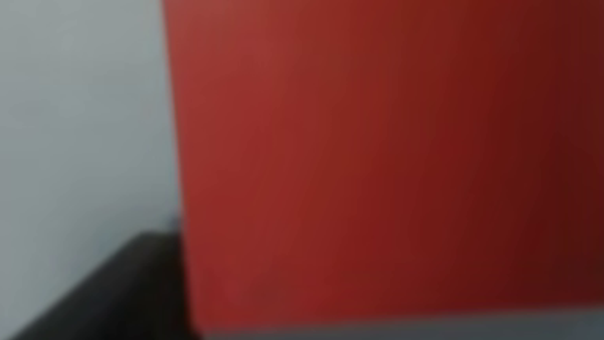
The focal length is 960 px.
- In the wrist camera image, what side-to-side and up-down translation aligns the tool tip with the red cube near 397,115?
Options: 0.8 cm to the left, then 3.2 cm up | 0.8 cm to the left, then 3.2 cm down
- 0.8 cm to the left, then 3.2 cm up
